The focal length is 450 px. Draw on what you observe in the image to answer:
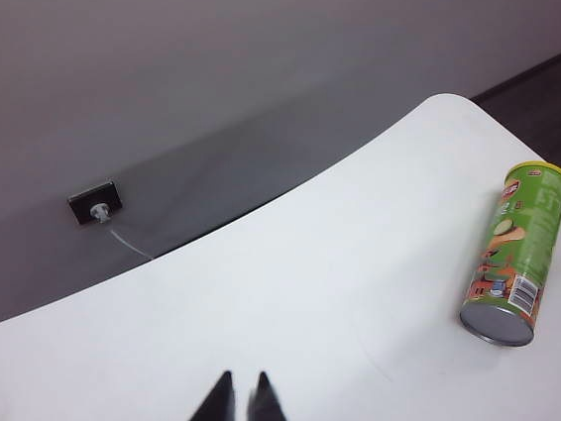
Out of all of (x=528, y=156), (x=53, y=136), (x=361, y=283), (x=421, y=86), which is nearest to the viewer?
(x=361, y=283)

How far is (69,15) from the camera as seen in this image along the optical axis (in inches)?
23.35

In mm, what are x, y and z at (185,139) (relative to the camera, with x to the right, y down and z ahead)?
(-186, -141, 890)

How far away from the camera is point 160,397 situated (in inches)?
16.34

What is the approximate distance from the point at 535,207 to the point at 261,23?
0.539 metres

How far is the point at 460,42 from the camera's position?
123.6cm

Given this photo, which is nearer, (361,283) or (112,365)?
(112,365)

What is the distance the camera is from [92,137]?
2.499ft

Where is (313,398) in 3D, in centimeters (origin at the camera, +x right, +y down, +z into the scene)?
(3.1, 17.6, 42.2)

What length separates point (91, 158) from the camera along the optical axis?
795 millimetres

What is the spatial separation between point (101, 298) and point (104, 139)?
15.72 inches

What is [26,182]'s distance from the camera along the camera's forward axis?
75.4 cm

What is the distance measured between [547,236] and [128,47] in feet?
1.993

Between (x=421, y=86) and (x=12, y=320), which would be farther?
(x=421, y=86)

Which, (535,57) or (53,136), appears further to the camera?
(535,57)

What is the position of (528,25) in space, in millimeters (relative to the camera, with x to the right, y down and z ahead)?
(785, -586, 1414)

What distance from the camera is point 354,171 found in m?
0.577

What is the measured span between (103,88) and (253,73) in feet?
0.926

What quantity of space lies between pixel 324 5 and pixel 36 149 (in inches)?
22.04

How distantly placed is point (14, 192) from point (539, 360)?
0.785m

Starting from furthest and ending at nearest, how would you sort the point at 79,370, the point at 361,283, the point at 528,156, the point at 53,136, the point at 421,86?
the point at 421,86 → the point at 53,136 → the point at 528,156 → the point at 361,283 → the point at 79,370

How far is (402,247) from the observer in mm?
520

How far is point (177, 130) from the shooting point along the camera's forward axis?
2.824 feet
